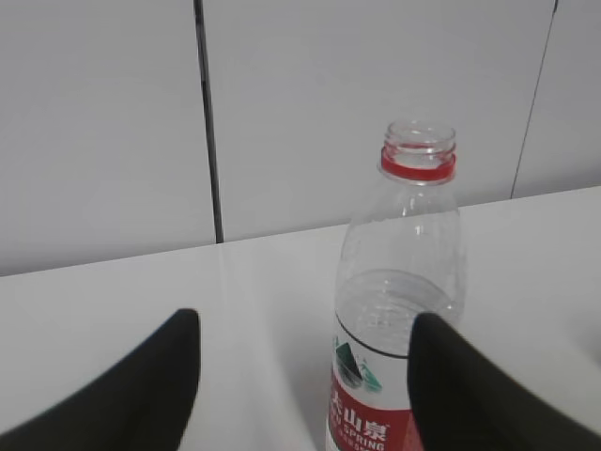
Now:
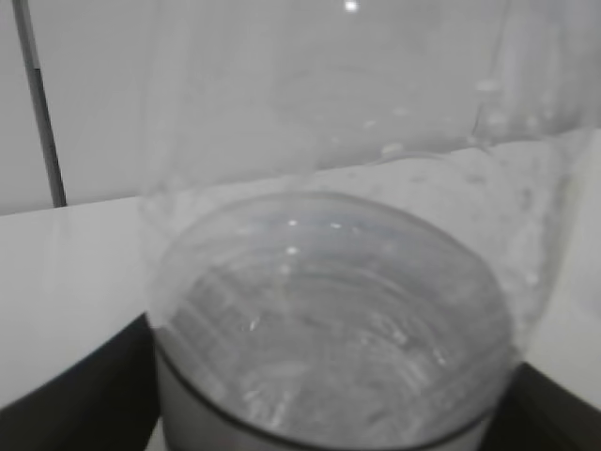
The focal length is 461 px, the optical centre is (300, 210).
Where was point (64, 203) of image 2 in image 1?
[222, 240]
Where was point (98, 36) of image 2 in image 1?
[249, 143]
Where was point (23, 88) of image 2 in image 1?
[207, 175]
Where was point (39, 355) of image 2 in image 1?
[228, 329]
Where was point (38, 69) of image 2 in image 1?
[215, 164]
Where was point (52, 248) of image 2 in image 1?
[221, 270]
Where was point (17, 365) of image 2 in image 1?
[218, 333]
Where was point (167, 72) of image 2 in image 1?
[287, 160]
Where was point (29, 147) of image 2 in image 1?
[206, 208]
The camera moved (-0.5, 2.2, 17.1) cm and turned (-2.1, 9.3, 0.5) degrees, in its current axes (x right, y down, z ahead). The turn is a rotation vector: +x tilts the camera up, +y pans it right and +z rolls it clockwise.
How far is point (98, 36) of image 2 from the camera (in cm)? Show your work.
Same point in image 1: (249, 143)
Lens distortion: small
With the camera's turn undone = (249, 143) rotated by (2.1, -9.3, -0.5) degrees = (170, 124)
Shift in y = 124 - 36 = 88 px
Pixels from centre = 124 - 210 = -86 px
Depth = (focal length · move down - pixels from centre · move ahead) / shift = (461 · 2.2 - (-86) · 17.1) / 88 = (1014.2 - (-1470.6)) / 88 = 2484.8 / 88 = 28.2 cm
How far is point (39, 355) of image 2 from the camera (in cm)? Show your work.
Same point in image 1: (228, 329)
Lens distortion: small
With the camera's turn undone = (228, 329) rotated by (2.1, -9.3, -0.5) degrees = (151, 316)
Shift in x = 151 - 39 = 112 px
Pixels from centre = 151 - 300 = -149 px
Depth = (focal length · move right - pixels from centre · move ahead) / shift = (461 · (-0.5) - (-149) · 17.1) / 112 = (-230.5 - (-2547.9)) / 112 = 2317.4 / 112 = 20.7 cm
